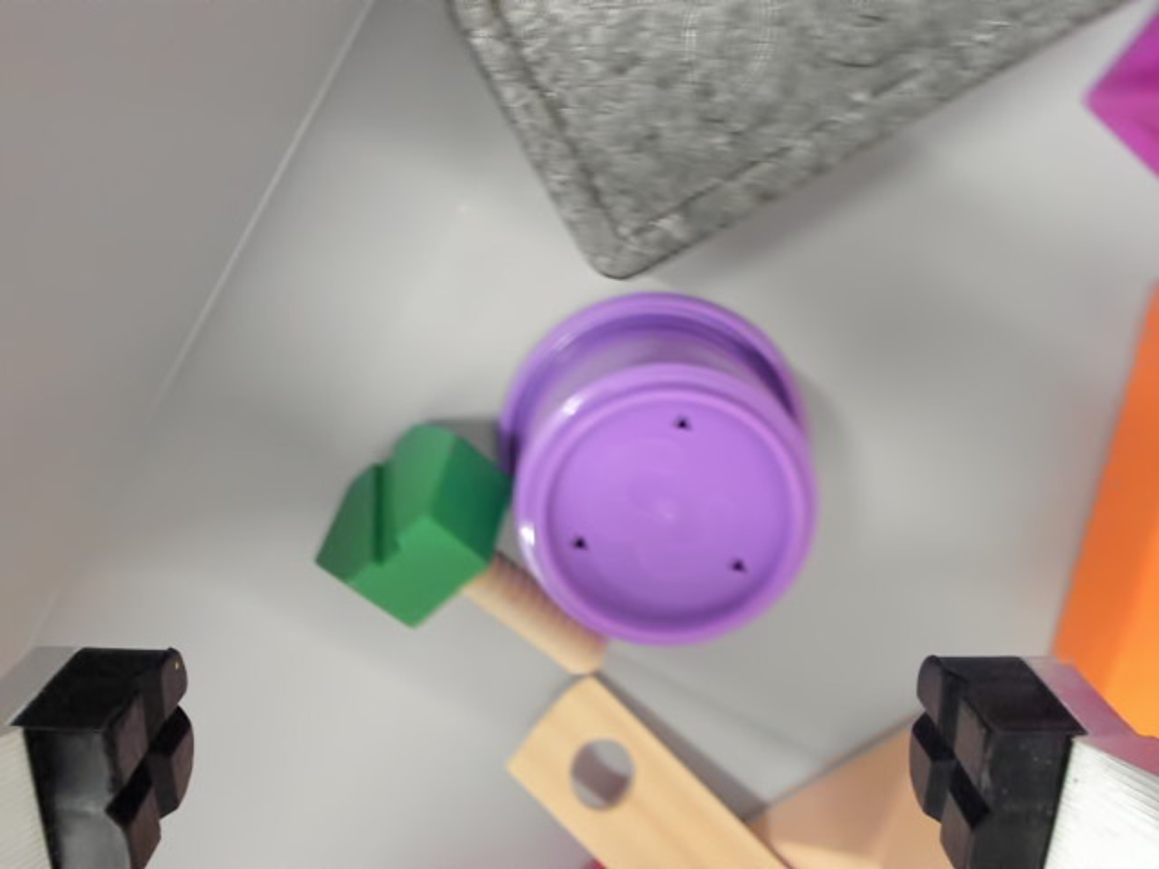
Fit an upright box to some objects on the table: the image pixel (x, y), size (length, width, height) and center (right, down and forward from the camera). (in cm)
purple plastic cup: [654, 446]; [5.1, 5.1, 3.5]; [1.3, 0.4, 16.0] cm

